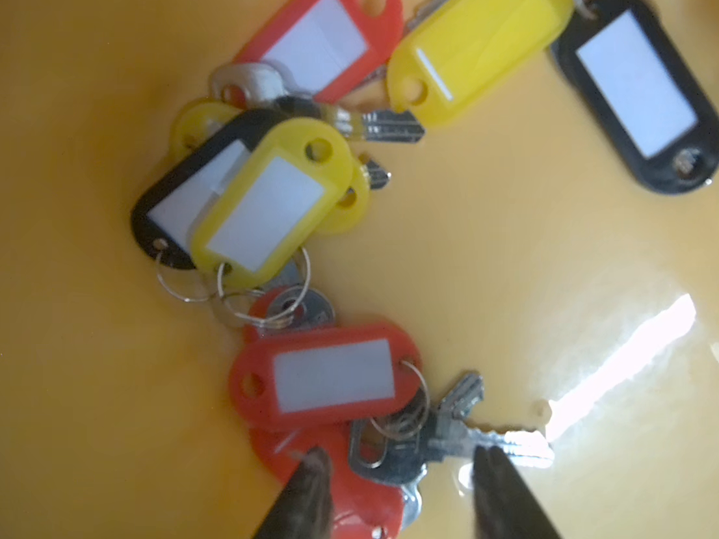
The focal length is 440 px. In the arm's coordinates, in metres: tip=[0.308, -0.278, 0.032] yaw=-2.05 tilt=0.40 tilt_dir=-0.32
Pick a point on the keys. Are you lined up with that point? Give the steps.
Keys: pixel (296, 201)
Spot straight below the gripper: (405, 422)
Offset right in the image: about -0.025 m
Offset up in the image: about 0.053 m
Image right, in the arm's axes = (cos(yaw), sin(yaw)) = (cos(-2.05), sin(-2.05)) = (-0.461, -0.887)
Image up, in the arm's axes = (-sin(yaw), cos(yaw)) = (0.887, -0.461)
Move = offset right * image right + offset up * image up = -0.025 * (-0.461, -0.887) + 0.053 * (0.887, -0.461) = (0.059, -0.002) m
Target = tip + move = (0.308, -0.278) + (0.059, -0.002) = (0.367, -0.280) m
Distance to move = sqrt(0.059^2 + (-0.002)^2) = 0.059 m
Lined up (within 0.02 m)? 0.059 >= 0.02, so no
